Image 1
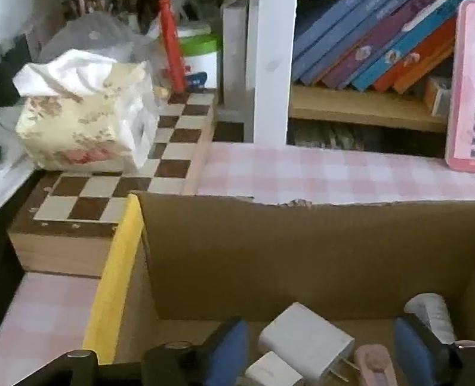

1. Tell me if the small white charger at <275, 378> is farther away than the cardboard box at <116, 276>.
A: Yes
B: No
A
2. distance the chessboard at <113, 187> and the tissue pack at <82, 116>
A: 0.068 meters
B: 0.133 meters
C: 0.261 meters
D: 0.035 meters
A
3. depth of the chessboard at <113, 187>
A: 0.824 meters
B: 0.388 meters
B
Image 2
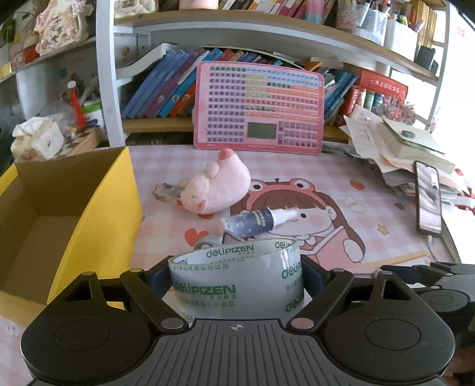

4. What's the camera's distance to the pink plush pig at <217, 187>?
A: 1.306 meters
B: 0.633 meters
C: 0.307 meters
C
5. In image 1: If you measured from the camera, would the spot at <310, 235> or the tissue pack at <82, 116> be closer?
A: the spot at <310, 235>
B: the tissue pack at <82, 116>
A
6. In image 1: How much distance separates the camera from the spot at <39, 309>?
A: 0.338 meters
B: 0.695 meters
A
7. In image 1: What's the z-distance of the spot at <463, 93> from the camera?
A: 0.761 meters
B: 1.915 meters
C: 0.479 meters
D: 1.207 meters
C
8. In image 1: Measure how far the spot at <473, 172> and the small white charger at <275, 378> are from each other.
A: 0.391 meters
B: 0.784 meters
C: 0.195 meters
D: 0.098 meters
A
